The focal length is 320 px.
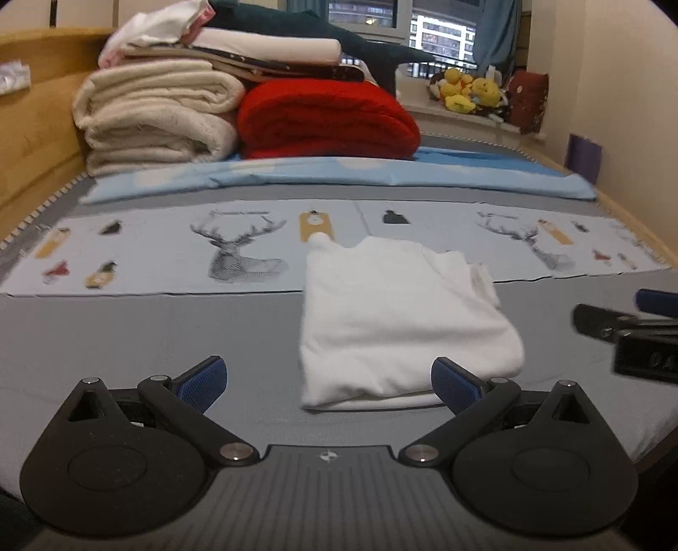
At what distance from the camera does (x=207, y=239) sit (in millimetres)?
560

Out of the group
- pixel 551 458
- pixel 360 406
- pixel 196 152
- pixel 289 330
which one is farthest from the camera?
pixel 196 152

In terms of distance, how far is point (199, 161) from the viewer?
33.67 inches

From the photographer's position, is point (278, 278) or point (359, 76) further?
point (359, 76)

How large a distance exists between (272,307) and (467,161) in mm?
1043

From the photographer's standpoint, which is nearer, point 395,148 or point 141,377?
point 141,377

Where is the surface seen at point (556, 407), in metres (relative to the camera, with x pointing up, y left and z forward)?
(-0.035, -0.064, 0.067)

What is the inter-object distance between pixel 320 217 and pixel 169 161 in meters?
0.585

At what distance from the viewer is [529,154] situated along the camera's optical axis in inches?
54.73

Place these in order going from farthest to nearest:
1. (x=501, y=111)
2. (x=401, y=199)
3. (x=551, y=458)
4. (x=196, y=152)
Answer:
(x=501, y=111) > (x=196, y=152) > (x=401, y=199) > (x=551, y=458)

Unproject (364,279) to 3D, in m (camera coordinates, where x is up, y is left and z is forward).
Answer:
(0.005, -0.043, 0.403)

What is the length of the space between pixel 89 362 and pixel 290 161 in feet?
2.445

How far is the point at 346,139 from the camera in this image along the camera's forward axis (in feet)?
3.051

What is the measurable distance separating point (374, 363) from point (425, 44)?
248.3 cm

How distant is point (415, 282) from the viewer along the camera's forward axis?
400mm

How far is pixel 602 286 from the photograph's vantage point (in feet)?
1.652

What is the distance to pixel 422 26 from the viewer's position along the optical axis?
5.588 ft

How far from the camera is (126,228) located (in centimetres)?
58.7

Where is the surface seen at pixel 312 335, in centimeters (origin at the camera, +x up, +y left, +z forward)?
(-5.8, 2.0, 34.7)

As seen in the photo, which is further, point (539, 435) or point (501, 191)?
point (501, 191)

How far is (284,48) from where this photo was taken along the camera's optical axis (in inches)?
31.76

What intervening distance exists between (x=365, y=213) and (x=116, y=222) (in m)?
0.582

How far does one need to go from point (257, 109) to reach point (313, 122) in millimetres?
175
